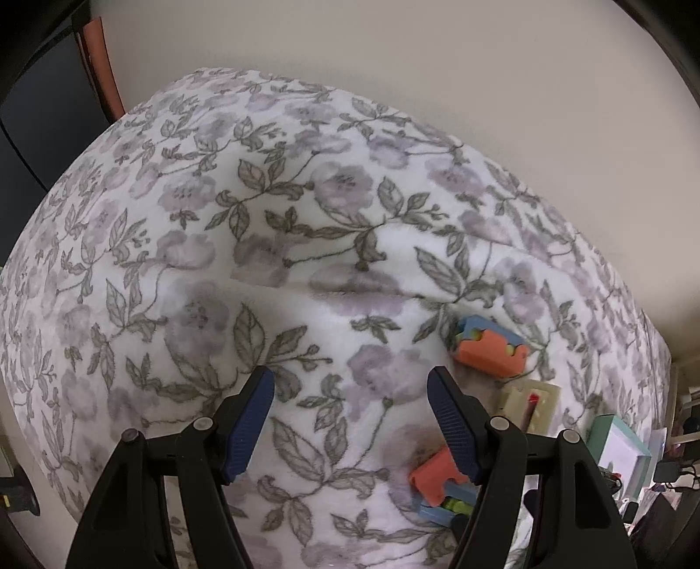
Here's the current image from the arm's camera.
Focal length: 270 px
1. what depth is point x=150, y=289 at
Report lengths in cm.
19.3 cm
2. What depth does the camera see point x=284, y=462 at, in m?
0.165 m
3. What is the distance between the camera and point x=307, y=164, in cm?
26.0 cm
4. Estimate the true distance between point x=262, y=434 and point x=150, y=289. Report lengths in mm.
158 mm
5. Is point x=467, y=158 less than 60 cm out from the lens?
yes
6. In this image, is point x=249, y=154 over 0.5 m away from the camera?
no
